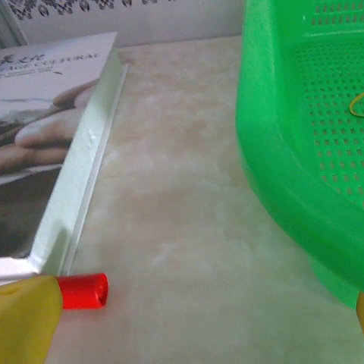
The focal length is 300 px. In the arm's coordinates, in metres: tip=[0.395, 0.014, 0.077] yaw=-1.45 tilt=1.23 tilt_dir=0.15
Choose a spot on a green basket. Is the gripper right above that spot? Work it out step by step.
Green basket: pixel (287, 174)
Going straight down, the gripper lands at: (219, 352)
Offset right in the image ≈ 0.025 m
Offset up in the image ≈ 0.020 m
Image right, in the arm's axes = (cos(yaw), sin(yaw)) = (cos(-1.45), sin(-1.45)) = (0.121, -0.993)
Image up, in the arm's axes = (-sin(yaw), cos(yaw)) = (0.993, 0.121)
Move = offset right · image right + offset up · image up = 0.025 · (0.121, -0.993) + 0.020 · (0.993, 0.121) = (0.023, -0.022) m
Goal = tip + move = (0.395, 0.014) + (0.023, -0.022) = (0.418, -0.008) m
Distance to move = √(0.023² + (-0.022)²) = 0.032 m
Lined up (within 0.02 m)? 0.032 ≥ 0.02, so no
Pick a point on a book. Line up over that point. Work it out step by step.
Book: pixel (36, 144)
Going straight down, the gripper lands at: (219, 352)
Offset right in the image ≈ -0.118 m
Offset up in the image ≈ 0.117 m
Image right, in the arm's axes = (cos(yaw), sin(yaw)) = (cos(-1.45), sin(-1.45)) = (0.121, -0.993)
Image up, in the arm's axes = (-sin(yaw), cos(yaw)) = (0.993, 0.121)
Move = offset right · image right + offset up · image up = -0.118 · (0.121, -0.993) + 0.117 · (0.993, 0.121) = (0.102, 0.131) m
Goal = tip + move = (0.395, 0.014) + (0.102, 0.131) = (0.497, 0.145) m
Distance to move = √(0.102² + 0.131²) = 0.166 m
Lined up before moving (within 0.02 m)? 0.166 ≥ 0.02, so no
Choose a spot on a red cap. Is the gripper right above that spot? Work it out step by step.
Red cap: pixel (82, 291)
Going straight down, the gripper lands at: (219, 352)
Offset right in the image ≈ -0.068 m
Offset up in the image ≈ 0.025 m
Image right, in the arm's axes = (cos(yaw), sin(yaw)) = (cos(-1.45), sin(-1.45)) = (0.121, -0.993)
Image up, in the arm's axes = (-sin(yaw), cos(yaw)) = (0.993, 0.121)
Move = offset right · image right + offset up · image up = -0.068 · (0.121, -0.993) + 0.025 · (0.993, 0.121) = (0.017, 0.071) m
Goal = tip + move = (0.395, 0.014) + (0.017, 0.071) = (0.412, 0.085) m
Distance to move = √(0.017² + 0.071²) = 0.073 m
Lined up (within 0.02 m)? 0.073 ≥ 0.02, so no
